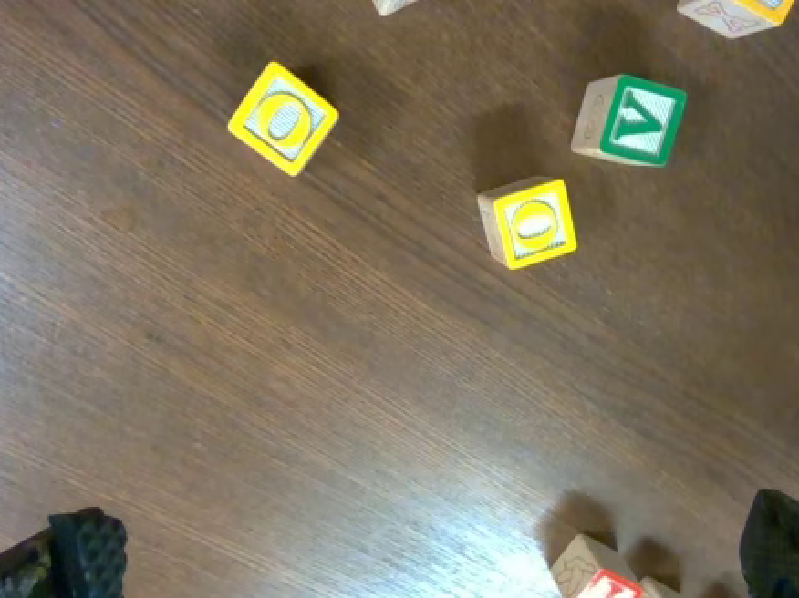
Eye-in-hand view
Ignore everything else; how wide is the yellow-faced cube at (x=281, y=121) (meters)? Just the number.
0.031
